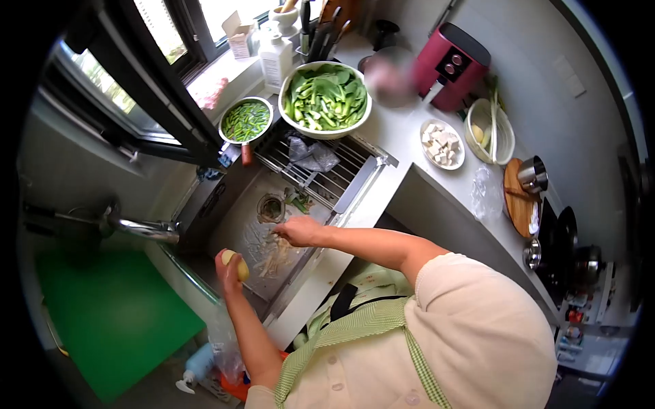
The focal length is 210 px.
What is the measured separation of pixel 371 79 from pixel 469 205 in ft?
1.89

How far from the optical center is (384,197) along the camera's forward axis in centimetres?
60.6

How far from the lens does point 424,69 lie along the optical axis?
1.816 ft

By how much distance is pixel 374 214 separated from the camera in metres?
0.60

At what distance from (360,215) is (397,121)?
347 millimetres

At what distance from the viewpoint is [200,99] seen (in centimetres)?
42.8

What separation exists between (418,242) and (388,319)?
0.492 ft

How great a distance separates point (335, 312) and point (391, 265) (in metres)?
0.15

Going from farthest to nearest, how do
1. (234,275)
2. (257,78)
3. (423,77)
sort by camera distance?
(423,77) > (257,78) > (234,275)

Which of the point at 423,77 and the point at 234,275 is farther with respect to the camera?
the point at 423,77

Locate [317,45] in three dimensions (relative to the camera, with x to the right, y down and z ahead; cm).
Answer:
(-5.3, -53.4, 51.4)

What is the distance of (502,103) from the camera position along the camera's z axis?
617 millimetres

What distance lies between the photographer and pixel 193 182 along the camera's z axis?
1.737ft

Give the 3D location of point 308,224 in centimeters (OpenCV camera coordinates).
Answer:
(-5.6, 2.9, 45.3)

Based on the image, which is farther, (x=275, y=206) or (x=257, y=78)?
(x=275, y=206)

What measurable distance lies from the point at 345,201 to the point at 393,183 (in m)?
0.16

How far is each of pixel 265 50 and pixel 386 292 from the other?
678 millimetres

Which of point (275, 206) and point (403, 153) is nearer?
point (403, 153)

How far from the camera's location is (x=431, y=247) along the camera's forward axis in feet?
1.00

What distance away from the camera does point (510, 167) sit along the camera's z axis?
0.56m

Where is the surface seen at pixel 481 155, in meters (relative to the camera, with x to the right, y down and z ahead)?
(0.571, -0.219, 0.645)

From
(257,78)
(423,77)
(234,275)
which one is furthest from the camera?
(423,77)

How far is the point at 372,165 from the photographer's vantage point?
0.62 m
